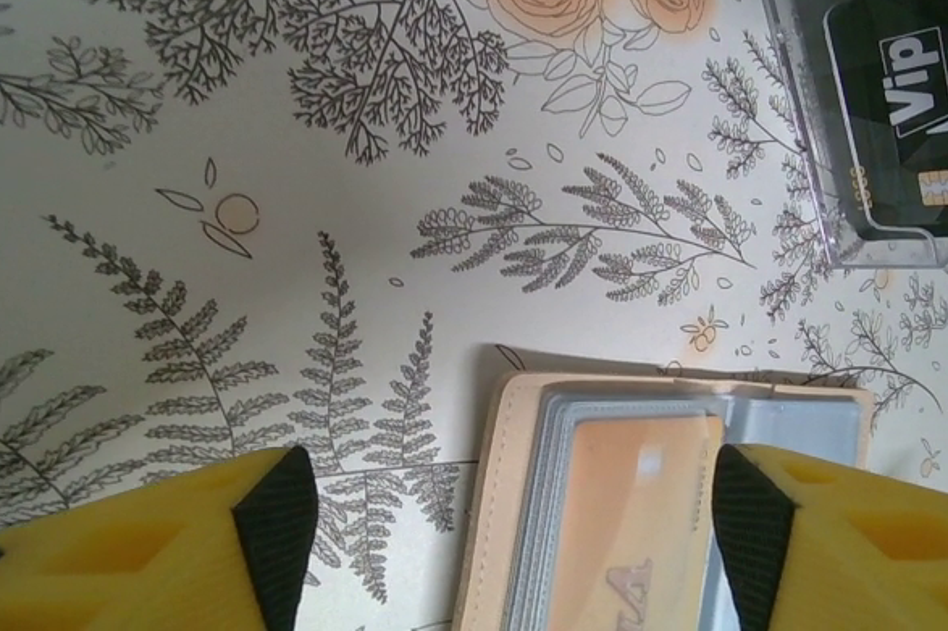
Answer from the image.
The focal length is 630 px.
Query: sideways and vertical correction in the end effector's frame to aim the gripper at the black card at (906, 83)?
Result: 11.4 cm to the right / 3.6 cm up
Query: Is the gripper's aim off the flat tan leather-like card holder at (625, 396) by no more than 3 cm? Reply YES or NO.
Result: NO
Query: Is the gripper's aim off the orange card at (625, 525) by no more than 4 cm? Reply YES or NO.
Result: NO
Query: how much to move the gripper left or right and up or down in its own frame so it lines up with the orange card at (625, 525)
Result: 2.8 cm to the right / 5.7 cm down
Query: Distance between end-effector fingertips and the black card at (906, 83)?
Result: 16.3 cm
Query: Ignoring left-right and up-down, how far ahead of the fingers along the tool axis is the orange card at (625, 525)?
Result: 3.9 cm
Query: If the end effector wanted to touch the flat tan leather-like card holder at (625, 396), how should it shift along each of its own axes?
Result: 2.8 cm to the right / 2.9 cm down / 5.3 cm forward
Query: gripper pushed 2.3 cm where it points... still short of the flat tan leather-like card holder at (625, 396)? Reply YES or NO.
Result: YES
